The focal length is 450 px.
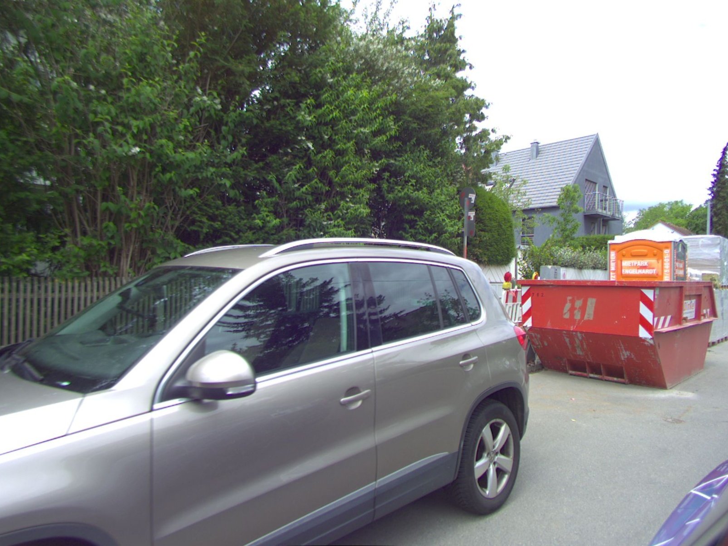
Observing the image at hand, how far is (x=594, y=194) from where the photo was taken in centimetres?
3309

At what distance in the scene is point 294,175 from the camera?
240 inches

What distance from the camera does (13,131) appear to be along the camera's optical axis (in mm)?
4822

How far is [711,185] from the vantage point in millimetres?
47946

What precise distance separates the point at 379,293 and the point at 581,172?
3249 centimetres

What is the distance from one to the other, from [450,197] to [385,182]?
1.94 meters

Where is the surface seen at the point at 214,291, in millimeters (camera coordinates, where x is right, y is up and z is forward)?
(-615, -72, 1825)

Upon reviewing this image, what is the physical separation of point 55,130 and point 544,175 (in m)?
32.7

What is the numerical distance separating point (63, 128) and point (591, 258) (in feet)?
42.7

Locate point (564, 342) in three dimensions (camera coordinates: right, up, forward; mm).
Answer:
(2920, -977, 6772)

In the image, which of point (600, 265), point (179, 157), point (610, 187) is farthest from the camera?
point (610, 187)

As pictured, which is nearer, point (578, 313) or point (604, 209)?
point (578, 313)

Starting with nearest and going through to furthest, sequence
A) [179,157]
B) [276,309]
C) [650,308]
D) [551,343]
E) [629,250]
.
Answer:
1. [276,309]
2. [179,157]
3. [650,308]
4. [551,343]
5. [629,250]

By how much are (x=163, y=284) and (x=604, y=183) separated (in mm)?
36991

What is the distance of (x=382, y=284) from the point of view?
2.36m

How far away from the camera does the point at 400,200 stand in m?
7.67

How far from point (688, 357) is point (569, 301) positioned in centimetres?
191

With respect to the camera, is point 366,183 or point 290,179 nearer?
point 290,179

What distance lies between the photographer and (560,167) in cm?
3225

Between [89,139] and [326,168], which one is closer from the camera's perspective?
[89,139]

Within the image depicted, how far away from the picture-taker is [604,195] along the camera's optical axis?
109ft

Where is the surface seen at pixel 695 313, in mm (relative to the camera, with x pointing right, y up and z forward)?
(4852, -573, 6889)

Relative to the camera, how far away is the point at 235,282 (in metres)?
1.93
